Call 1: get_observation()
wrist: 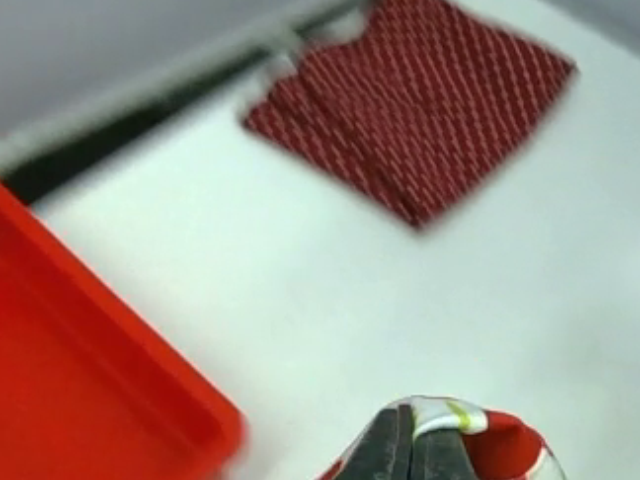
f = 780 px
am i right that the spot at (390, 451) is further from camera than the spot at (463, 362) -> nope
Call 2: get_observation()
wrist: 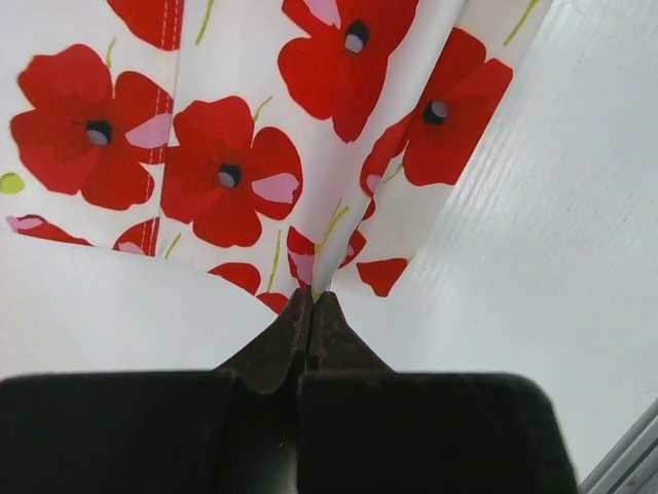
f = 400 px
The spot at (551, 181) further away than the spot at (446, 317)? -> nope
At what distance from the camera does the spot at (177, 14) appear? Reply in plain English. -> Roughly 14.5 cm from the viewpoint.
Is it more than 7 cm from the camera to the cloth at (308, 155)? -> yep
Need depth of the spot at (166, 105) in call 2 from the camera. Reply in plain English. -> The spot at (166, 105) in call 2 sits about 16.0 cm away.
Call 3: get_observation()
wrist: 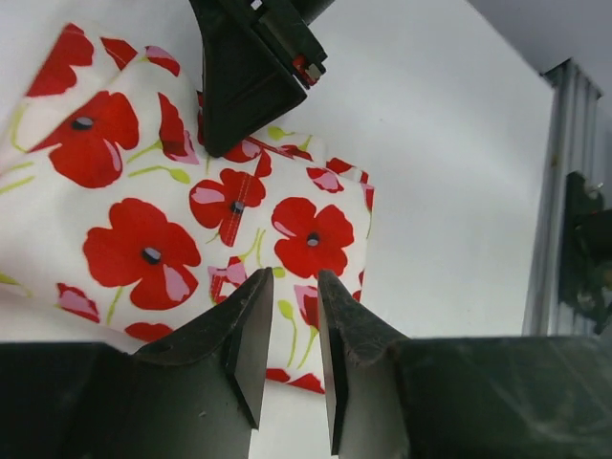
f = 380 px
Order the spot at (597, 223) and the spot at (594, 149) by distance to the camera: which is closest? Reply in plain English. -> The spot at (597, 223), it seems.
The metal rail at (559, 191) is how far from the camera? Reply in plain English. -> 48.1 cm or so.
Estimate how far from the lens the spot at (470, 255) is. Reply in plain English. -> The spot at (470, 255) sits about 37.9 cm away.
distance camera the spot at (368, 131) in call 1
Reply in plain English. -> The camera is 65.3 cm from the spot at (368, 131) in call 1.
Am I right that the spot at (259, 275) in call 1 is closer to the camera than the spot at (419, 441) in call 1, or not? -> nope
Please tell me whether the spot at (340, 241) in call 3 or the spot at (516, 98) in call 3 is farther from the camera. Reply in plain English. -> The spot at (516, 98) in call 3 is deeper.
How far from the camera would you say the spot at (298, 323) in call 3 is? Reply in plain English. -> It's roughly 25.0 cm from the lens.
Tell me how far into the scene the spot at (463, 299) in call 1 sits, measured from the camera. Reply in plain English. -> The depth is 57.1 cm.
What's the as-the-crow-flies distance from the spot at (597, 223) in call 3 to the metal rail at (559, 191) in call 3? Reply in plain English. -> Roughly 5.8 cm in a straight line.
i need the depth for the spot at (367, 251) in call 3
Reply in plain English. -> Around 31.8 cm.
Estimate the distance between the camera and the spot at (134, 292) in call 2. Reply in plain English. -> Depth: 21.5 cm.
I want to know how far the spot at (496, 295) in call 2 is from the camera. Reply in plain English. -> Looks like 19.7 cm.
